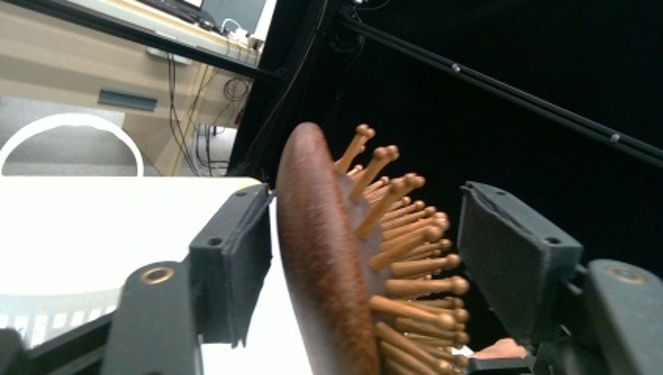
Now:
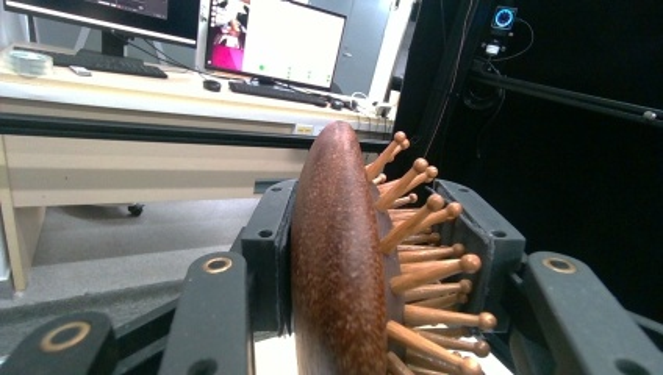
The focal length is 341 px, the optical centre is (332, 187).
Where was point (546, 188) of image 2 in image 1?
[385, 128]
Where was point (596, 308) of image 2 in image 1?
on the gripper
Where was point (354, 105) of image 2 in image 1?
[225, 32]
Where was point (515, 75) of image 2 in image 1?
[373, 26]
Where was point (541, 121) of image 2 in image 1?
[388, 69]
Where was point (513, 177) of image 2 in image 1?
[363, 118]
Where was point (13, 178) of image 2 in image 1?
out of view
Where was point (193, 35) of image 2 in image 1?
out of view
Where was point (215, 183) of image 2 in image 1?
[43, 81]
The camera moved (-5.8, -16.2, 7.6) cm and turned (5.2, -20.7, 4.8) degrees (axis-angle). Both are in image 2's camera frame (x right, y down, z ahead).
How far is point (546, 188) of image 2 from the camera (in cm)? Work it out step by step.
In image 1: (385, 128)
Lens distortion: small
Without the rotation = (385, 128) rotated by (-5.2, 20.7, -4.8) degrees = (519, 144)
Parallax in y = 144 − 188 = -44 px
Pixels from centre = 144 − 187 = -43 px
Depth = (focal length × move down − pixels from centre × move ahead) / parallax = (341 × (-16.2) − (-43) × 7.6) / (-44) = (-5524.2 − (-326.8)) / (-44) = -5197.4 / (-44) = 118.1 cm
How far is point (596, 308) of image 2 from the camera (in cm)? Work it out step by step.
In image 1: it moves with the camera, so can't triangulate
Estimated depth ≈ 6.0 cm
